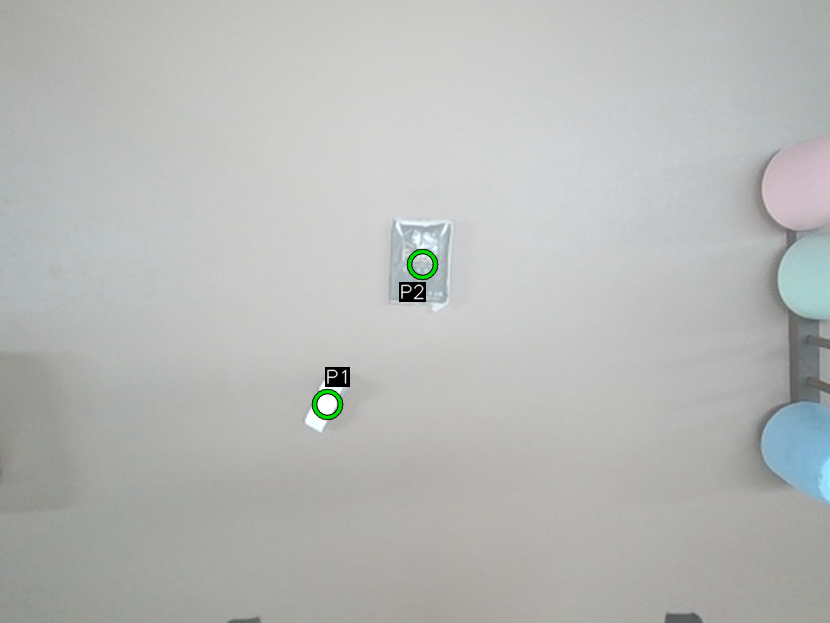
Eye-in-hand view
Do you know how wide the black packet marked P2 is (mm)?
54 mm.
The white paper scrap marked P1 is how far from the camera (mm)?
622 mm.
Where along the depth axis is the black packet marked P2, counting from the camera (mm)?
603 mm.
